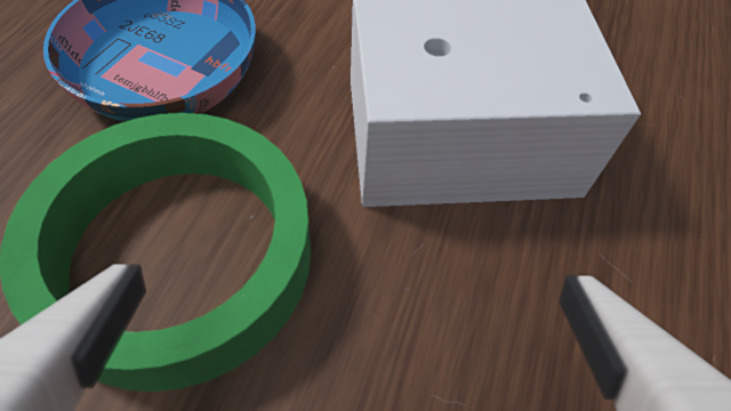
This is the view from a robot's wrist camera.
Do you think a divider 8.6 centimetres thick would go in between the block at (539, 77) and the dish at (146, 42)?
Nope
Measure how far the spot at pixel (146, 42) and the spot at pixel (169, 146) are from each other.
7.9 centimetres
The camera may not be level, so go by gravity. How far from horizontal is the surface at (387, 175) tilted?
90 deg
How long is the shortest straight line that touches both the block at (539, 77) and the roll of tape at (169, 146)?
2.3 centimetres
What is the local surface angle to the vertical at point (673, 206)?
90 deg
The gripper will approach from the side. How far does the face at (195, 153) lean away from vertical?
0 deg
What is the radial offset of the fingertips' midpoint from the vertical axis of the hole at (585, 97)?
11.2 centimetres
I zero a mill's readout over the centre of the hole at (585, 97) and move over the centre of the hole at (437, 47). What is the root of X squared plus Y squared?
5.4 centimetres
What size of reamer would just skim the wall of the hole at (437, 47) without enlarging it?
1.0 centimetres
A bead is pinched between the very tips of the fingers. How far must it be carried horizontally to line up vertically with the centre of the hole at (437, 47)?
10.7 centimetres
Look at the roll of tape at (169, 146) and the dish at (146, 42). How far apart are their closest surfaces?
0.7 centimetres
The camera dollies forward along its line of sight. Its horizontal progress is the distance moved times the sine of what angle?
34 deg
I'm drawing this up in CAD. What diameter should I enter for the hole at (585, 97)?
0.5 centimetres
